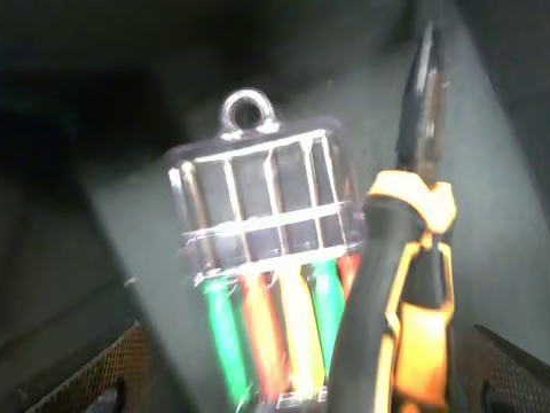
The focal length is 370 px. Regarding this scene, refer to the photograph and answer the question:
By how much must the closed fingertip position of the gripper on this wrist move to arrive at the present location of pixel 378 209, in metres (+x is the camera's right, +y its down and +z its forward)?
(0.027, -0.034, 0.026)

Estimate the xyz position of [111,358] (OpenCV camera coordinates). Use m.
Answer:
(-0.034, 0.032, 0.080)

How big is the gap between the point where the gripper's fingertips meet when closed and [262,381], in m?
0.067

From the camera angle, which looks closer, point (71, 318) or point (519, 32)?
point (519, 32)

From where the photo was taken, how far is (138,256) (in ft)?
0.556

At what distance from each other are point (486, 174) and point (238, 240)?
10.5cm

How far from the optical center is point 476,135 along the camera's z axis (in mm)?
146

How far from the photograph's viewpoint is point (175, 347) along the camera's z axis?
6.74 inches

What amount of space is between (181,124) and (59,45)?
0.172ft

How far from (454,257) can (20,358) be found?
156 mm

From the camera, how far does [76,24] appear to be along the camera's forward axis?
113 mm

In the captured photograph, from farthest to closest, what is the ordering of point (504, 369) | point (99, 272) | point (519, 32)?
1. point (99, 272)
2. point (519, 32)
3. point (504, 369)

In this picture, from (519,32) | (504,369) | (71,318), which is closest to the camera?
(504,369)

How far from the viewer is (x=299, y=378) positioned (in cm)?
14.9

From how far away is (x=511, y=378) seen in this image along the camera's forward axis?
0.224 feet

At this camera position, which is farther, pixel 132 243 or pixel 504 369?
pixel 132 243

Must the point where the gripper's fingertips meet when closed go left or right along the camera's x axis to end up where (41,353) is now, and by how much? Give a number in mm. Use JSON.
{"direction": "left", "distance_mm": 79}

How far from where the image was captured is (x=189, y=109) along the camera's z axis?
0.525ft

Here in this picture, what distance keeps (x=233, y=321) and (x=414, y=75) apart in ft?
0.393

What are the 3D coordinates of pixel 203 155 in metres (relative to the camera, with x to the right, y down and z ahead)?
(-0.029, -0.021, 0.154)

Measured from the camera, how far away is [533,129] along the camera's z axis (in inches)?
5.13

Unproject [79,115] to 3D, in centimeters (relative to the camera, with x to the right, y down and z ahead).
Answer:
(-8.4, -3.9, 16.6)

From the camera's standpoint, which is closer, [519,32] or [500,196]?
[519,32]

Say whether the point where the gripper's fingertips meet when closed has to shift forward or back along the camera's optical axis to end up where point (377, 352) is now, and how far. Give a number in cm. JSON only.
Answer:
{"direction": "forward", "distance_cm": 2.2}

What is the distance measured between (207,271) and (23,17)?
0.327ft

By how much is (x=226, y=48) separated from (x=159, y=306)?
0.115 metres

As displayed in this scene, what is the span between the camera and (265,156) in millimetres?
150
